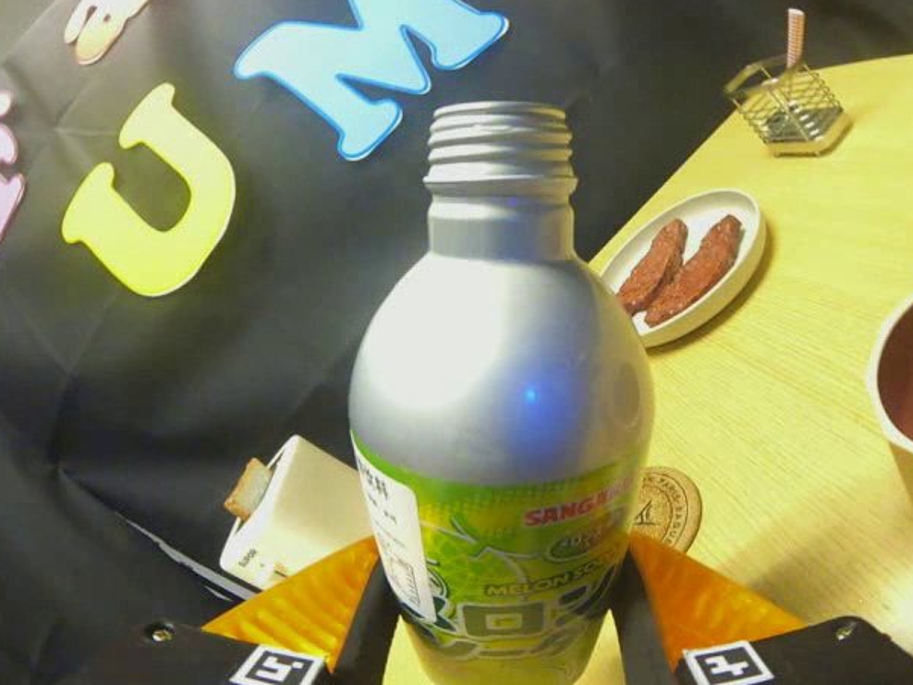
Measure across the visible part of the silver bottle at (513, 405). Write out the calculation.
True size ≈ 5.8 cm
Edges: (353, 370), (650, 436)
Size in pixels = √((650 − 353)² + (436 − 370)²) = 304 px
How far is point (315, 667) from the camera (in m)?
0.066
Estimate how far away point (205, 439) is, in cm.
69.3
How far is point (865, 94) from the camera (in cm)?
44.4
